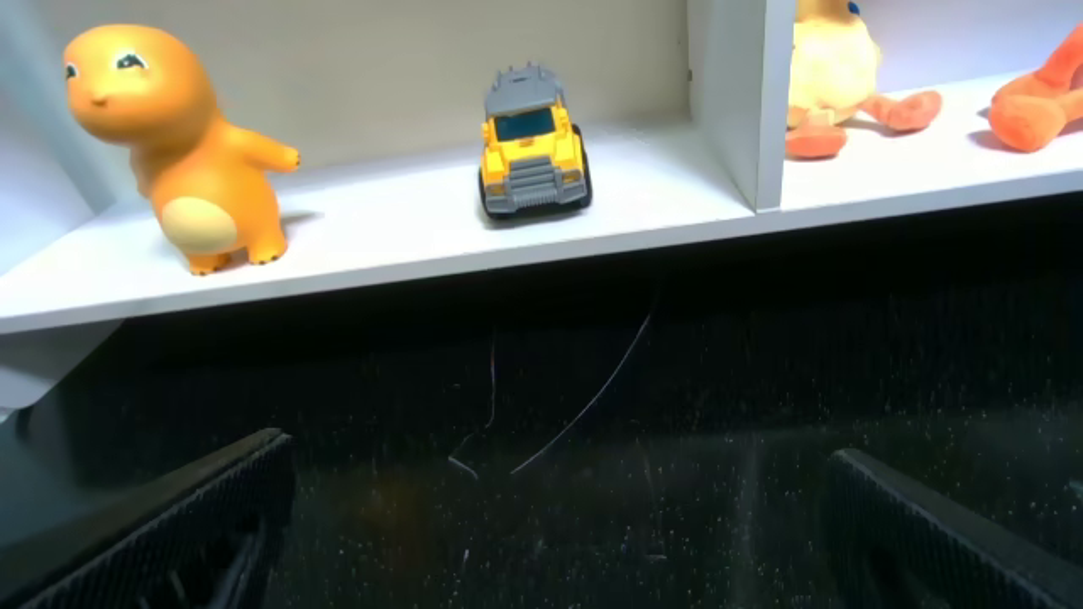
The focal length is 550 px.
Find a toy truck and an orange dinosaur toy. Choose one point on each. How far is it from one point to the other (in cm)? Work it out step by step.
Toy truck: at (535, 170), depth ~ 29.1 cm
Orange dinosaur toy: at (141, 90), depth ~ 26.9 cm
Gap in the image plane ~ 19.9 cm
Depth gap = 29.1 - 26.9 = 2.2 cm
Straight-line distance = sqrt(gap in the image plane**2 + depth gap**2) = sqrt(19.9**2 + 2.2**2) = 20.0 cm
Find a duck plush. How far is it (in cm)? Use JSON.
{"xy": [836, 51], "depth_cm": 32.2}
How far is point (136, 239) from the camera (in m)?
0.416
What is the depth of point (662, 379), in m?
0.325
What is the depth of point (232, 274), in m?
0.331
